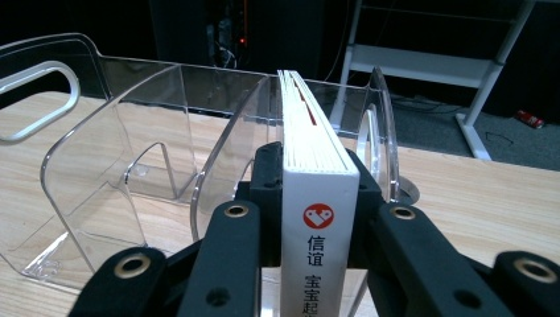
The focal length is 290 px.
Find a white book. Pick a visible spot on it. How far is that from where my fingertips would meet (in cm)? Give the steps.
Where the fingertips would meet: pixel (302, 180), depth: about 11.2 cm
White book: pixel (317, 192), depth: about 7.4 cm
Ahead = object depth - fingertip depth = 7.4 - 11.2 = -3.8 cm
Right of the fingertips: about 0.1 cm
Down from the fingertips: about 0.0 cm
Distance = sqrt(ahead^2 + right^2 + down^2) = sqrt((-3.8)^2 + 0.1^2 + 0.0^2) = 3.8 cm
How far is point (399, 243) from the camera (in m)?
0.063
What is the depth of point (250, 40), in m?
1.515
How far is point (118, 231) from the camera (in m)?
0.200
